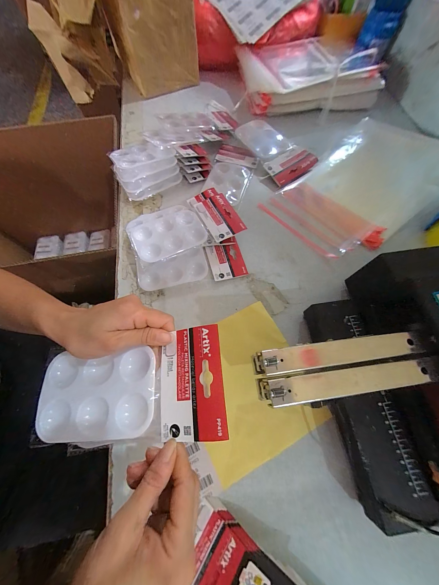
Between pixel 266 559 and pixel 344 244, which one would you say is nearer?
pixel 266 559

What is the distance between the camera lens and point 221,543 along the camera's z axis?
23.0cm

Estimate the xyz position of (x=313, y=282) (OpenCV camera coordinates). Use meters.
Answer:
(0.170, -0.019, 0.365)

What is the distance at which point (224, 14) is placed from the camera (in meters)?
0.545

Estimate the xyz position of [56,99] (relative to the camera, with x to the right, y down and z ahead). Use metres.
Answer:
(-1.230, -1.458, 1.524)

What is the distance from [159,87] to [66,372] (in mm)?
761

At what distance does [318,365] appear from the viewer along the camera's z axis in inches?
8.43

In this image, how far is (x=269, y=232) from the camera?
40.6cm

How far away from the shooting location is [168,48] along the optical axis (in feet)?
1.638

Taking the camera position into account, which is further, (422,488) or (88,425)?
(422,488)

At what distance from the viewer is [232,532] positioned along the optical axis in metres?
0.231

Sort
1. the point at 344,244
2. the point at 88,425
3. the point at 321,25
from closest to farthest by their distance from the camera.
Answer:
the point at 88,425 → the point at 344,244 → the point at 321,25

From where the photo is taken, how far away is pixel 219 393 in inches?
7.26

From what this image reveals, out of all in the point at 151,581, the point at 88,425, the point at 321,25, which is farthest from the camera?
the point at 321,25

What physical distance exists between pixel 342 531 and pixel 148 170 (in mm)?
637

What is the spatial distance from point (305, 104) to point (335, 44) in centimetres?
27.6

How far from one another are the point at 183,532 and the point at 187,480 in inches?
1.08

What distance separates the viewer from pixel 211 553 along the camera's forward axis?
228mm

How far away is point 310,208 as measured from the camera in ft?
1.403

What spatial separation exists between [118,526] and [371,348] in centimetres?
27.2

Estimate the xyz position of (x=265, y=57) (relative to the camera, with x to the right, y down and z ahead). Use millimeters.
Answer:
(125, -638, 550)

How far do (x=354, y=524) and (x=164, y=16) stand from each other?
978 millimetres

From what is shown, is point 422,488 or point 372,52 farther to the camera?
point 372,52
